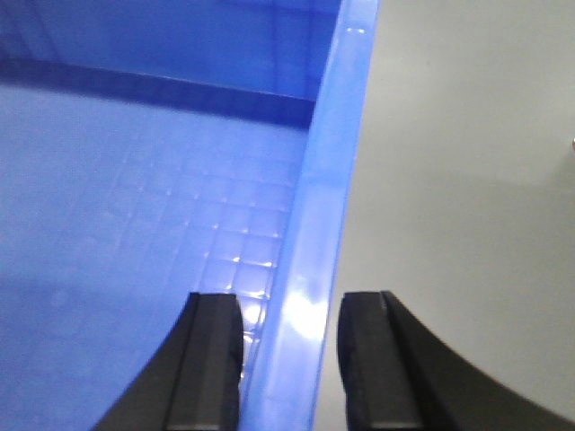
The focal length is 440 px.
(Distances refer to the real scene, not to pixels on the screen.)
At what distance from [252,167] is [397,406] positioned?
0.877ft

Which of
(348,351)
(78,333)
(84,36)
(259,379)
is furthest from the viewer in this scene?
(84,36)

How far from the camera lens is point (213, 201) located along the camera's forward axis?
0.319 metres

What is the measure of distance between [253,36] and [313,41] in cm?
4.5

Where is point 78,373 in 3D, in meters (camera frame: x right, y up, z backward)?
(-0.118, -0.098, -0.252)

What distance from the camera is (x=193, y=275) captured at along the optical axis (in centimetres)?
28.5

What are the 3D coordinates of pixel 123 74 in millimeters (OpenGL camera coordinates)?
(-140, 109, -382)

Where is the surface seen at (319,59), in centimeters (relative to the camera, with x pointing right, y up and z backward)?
(2.4, 10.4, -32.8)

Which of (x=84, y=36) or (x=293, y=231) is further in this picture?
(x=84, y=36)

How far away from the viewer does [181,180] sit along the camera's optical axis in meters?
0.329

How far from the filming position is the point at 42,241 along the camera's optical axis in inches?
11.61

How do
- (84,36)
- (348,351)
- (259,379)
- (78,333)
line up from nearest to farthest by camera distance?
(348,351), (259,379), (78,333), (84,36)

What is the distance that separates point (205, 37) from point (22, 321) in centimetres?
22.7

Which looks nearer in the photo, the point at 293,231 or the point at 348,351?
the point at 348,351

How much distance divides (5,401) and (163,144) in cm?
19.6

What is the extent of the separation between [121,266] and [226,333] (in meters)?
0.207

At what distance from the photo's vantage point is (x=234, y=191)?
0.323 meters

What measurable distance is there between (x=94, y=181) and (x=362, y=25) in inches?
8.45

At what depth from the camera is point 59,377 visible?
25.2 cm

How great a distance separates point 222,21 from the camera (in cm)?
32.3

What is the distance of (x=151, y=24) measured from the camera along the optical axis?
0.338 meters

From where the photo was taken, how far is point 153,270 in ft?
0.938
